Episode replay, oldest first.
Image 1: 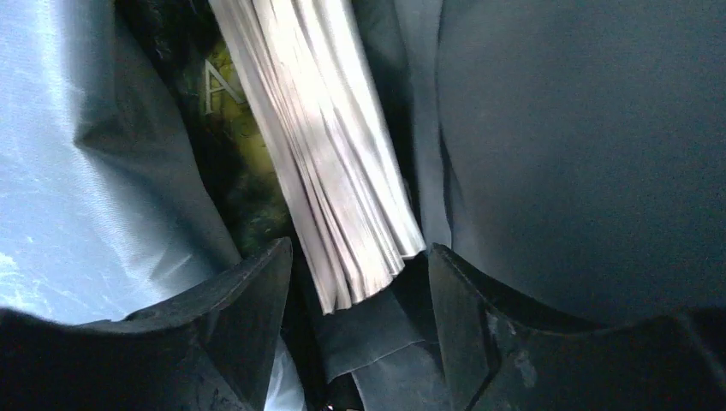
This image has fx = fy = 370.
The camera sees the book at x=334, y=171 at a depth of 15.3 cm.
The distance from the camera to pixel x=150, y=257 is 10.3 cm.
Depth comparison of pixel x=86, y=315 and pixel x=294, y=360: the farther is pixel x=294, y=360.
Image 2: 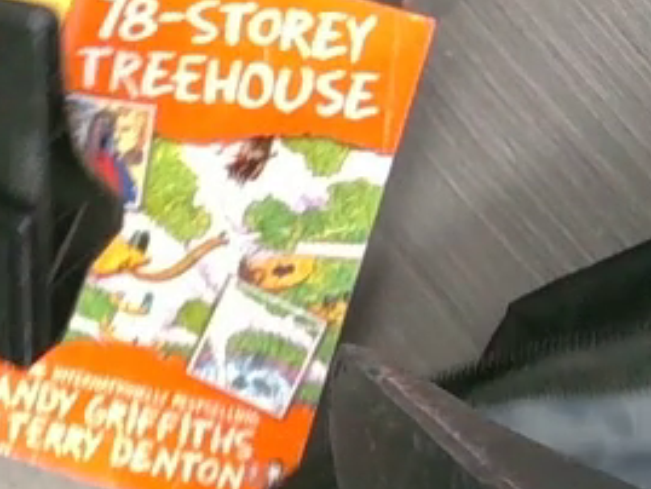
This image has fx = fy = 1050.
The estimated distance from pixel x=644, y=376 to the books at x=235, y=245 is 18.1 cm.
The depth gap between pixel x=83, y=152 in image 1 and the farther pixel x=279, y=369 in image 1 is 8.1 cm.
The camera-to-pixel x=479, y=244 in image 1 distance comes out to 17.8 cm.
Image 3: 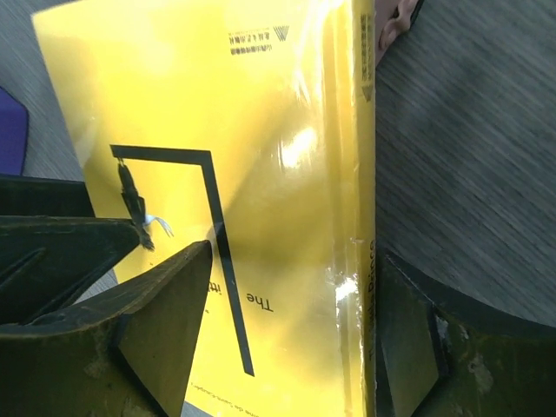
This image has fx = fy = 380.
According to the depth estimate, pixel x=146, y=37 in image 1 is 12.1 cm from the camera.
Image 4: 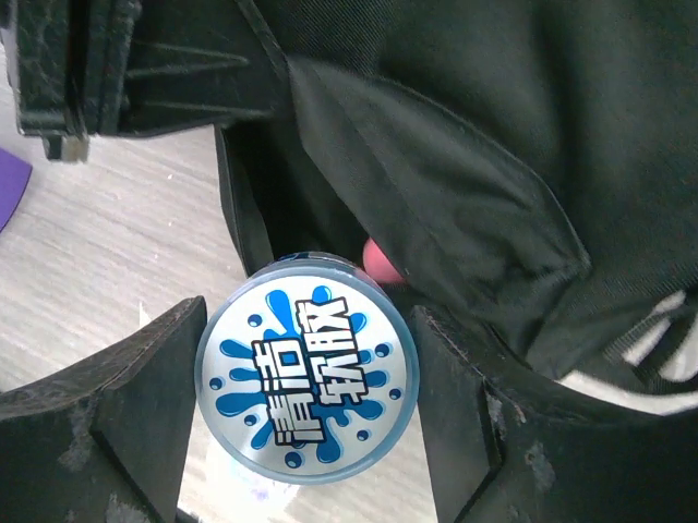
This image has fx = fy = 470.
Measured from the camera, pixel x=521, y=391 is 8.2 cm away.
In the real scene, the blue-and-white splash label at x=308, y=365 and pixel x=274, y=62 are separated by 10.7 cm, point to point.
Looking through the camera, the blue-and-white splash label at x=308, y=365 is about 12.7 cm away.
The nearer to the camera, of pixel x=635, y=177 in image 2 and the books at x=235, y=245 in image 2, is the books at x=235, y=245 in image 2.
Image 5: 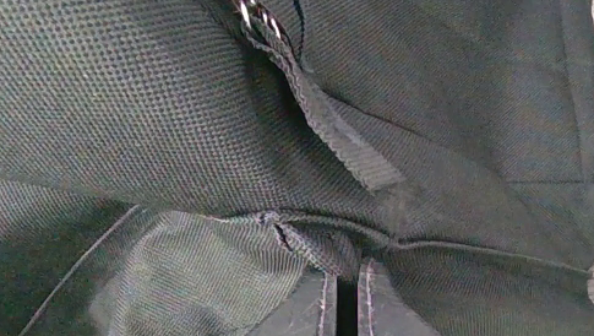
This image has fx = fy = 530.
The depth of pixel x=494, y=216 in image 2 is 44.5 cm.
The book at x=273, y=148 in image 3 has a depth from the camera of 11.7 cm.
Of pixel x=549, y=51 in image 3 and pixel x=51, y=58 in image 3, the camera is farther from pixel x=51, y=58 in image 3.
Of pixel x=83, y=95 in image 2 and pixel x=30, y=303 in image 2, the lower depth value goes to pixel x=30, y=303 in image 2.
